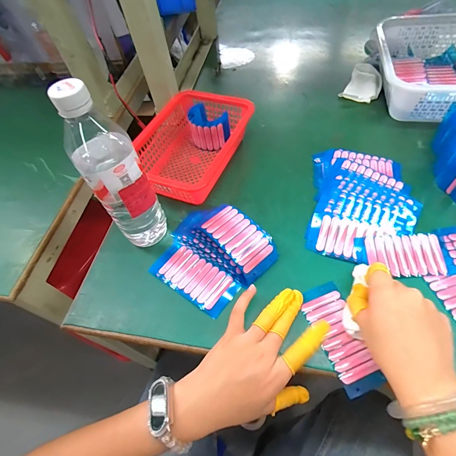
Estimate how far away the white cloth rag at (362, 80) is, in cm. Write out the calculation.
Edges: (370, 63), (348, 99)
Real span ≈ 8.6 cm
Span in pixels = √((370 − 348)² + (99 − 63)²) = 42 px
Focal length ≈ 290 px
Depth = focal length × real span ÷ span in pixels = 290 × 8.6 ÷ 42 = 59.4 cm
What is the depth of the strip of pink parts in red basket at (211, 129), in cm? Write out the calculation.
Edges: (202, 102), (202, 149)
Real span ≈ 8.5 cm
Span in pixels = 149 − 102 = 47 px
Depth = focal length × real span ÷ span in pixels = 290 × 8.5 ÷ 47 = 52.4 cm
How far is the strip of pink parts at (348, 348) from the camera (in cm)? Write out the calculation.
Edges: (314, 287), (370, 390)
Real span ≈ 13.5 cm
Span in pixels = √((370 − 314)² + (390 − 287)²) = 117 px
Depth = focal length × real span ÷ span in pixels = 290 × 13.5 ÷ 117 = 33.5 cm
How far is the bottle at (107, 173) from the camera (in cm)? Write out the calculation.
Edges: (55, 82), (160, 240)
Real span ≈ 22.8 cm
Span in pixels = √((160 − 55)² + (240 − 82)²) = 190 px
Depth = focal length × real span ÷ span in pixels = 290 × 22.8 ÷ 190 = 34.8 cm
